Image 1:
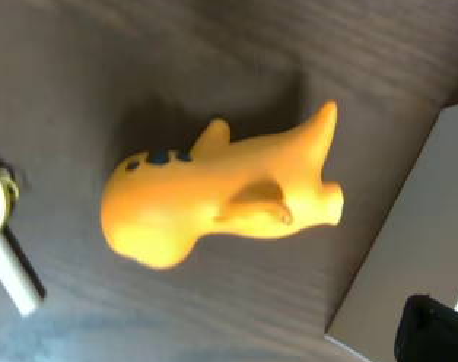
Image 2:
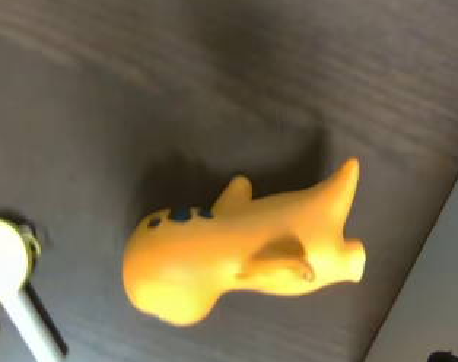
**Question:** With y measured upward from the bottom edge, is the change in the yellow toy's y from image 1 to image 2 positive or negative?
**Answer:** Negative

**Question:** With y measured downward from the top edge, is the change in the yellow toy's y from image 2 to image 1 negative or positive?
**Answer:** Negative

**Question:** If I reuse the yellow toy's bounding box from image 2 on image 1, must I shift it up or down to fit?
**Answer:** Up

